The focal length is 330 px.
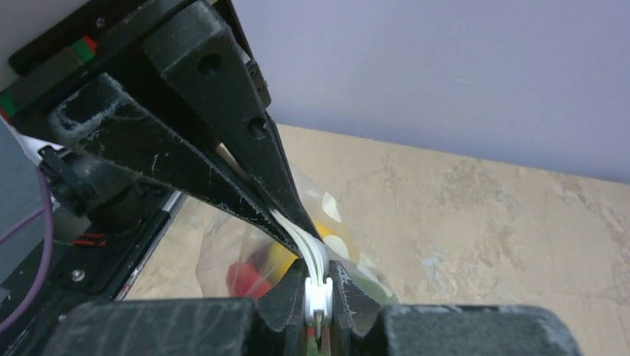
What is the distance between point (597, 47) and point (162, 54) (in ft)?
1.806

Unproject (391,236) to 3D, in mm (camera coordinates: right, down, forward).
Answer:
(107, 81, 458)

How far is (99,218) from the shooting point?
0.408 metres

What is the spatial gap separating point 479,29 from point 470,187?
0.232m

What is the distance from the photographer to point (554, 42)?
1.435 feet

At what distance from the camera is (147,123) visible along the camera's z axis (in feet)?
0.325

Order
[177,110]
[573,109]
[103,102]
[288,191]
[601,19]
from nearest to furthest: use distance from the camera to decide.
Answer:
[103,102], [177,110], [288,191], [601,19], [573,109]

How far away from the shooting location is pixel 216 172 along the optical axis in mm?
126

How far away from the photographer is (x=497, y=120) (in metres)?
0.536

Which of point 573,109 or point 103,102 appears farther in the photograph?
point 573,109

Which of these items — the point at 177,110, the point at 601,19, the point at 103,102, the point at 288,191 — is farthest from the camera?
the point at 601,19

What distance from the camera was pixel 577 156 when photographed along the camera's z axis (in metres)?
0.542

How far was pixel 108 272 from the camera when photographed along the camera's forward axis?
40.4 centimetres

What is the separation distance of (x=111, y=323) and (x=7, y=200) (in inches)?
23.98

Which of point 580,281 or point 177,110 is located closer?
point 177,110

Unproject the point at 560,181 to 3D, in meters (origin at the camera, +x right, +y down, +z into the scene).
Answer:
(0.406, 0.006, 0.535)

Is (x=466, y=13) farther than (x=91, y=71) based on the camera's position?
Yes

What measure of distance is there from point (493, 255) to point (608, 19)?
32.8 centimetres

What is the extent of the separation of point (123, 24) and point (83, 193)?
12.44 inches

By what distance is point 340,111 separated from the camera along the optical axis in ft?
1.975

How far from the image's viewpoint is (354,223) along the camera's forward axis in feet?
1.548

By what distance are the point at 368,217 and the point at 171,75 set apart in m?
0.413

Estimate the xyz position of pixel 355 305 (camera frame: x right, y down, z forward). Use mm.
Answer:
(11, 35, 90)
